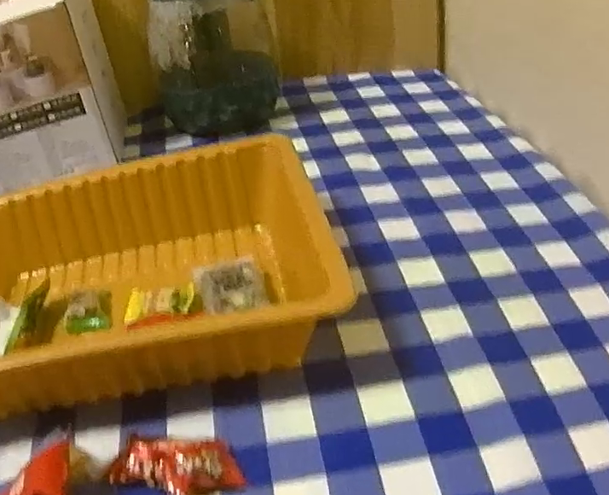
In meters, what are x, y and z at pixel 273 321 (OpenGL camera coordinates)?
(-0.015, -0.037, -0.316)

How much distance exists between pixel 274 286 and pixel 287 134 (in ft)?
0.816

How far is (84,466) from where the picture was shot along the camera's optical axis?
1.015ft

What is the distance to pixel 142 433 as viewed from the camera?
0.337 meters

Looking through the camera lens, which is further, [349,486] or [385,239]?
[385,239]

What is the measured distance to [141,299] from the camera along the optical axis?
1.386ft

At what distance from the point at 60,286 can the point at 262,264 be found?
6.13 inches

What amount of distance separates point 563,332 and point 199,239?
0.905ft

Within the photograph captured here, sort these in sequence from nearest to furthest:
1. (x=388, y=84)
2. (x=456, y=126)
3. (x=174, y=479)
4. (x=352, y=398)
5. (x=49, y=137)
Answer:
(x=174, y=479)
(x=352, y=398)
(x=49, y=137)
(x=456, y=126)
(x=388, y=84)

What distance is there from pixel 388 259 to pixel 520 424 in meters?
0.166

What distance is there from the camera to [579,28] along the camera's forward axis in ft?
1.581

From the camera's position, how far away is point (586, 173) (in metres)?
0.522

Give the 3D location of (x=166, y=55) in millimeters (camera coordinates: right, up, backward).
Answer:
(-127, 192, -595)

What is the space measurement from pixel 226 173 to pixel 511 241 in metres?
0.220

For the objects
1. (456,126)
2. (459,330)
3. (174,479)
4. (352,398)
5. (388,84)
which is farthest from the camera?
(388,84)

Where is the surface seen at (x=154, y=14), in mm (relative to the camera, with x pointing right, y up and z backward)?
(-136, 233, -583)

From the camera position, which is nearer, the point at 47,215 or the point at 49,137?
the point at 47,215

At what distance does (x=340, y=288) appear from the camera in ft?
1.077

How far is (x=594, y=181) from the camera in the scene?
0.509 metres

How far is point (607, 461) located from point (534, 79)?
1.291 feet

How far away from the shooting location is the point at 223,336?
0.333m

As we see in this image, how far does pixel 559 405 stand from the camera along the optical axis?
33.4 centimetres

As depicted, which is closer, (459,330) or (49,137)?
(459,330)
